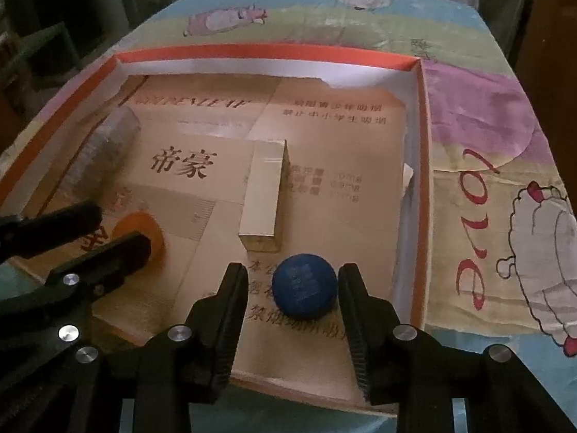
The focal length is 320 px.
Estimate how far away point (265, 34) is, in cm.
33.2
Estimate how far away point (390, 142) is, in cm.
19.7
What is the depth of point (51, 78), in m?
1.63
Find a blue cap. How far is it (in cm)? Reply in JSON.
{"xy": [305, 284], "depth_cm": 13.4}
